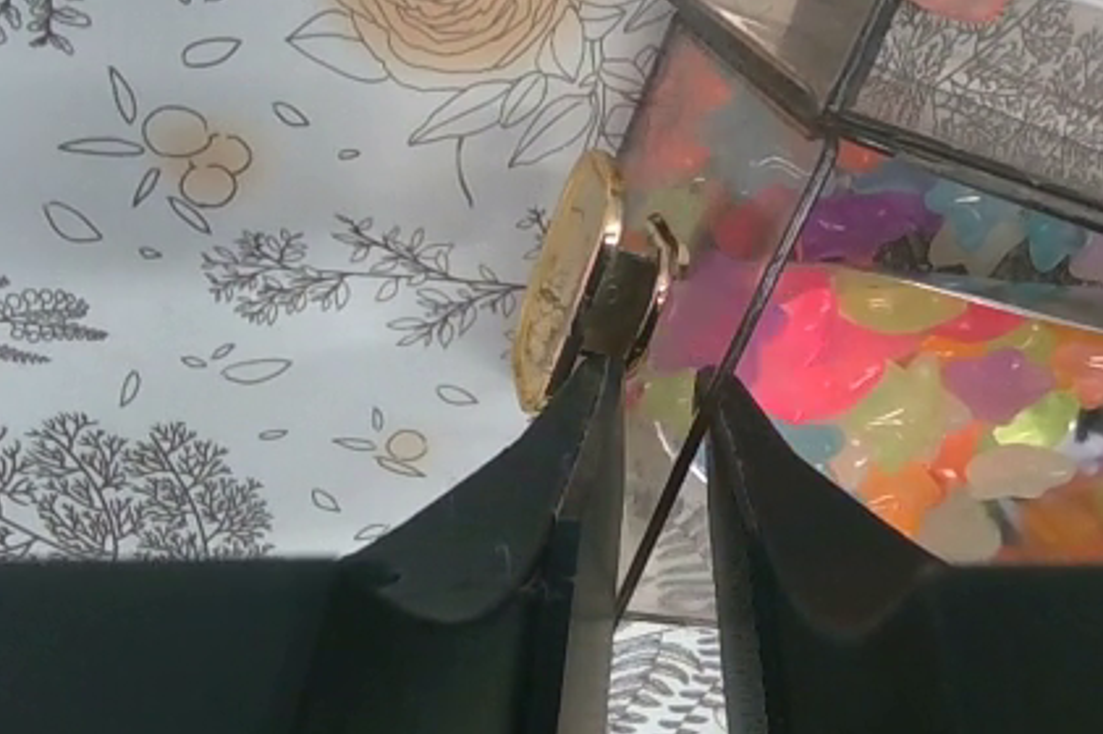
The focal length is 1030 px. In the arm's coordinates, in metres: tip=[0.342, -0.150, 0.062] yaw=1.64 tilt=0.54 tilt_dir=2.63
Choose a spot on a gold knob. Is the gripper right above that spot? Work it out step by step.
Gold knob: at (598, 289)
Going straight down, the gripper lands at: (659, 385)
Gap right in the picture ≈ -0.006 m
Gap up in the picture ≈ 0.013 m
Picture right, in the arm's axes = (cos(yaw), sin(yaw)) = (cos(1.64), sin(1.64)) = (-0.069, 0.998)
Picture up, in the arm's axes = (-sin(yaw), cos(yaw)) = (-0.998, -0.069)
Move = gap right × picture right + gap up × picture up = -0.006 × (-0.069, 0.998) + 0.013 × (-0.998, -0.069) = (-0.013, -0.007) m
New position = tip + move = (0.342, -0.150) + (-0.013, -0.007) = (0.329, -0.157) m
Length of the move = √((-0.013)² + (-0.007)²) = 0.015 m
Lined up (within 0.02 m)? 0.015 < 0.02, so yes
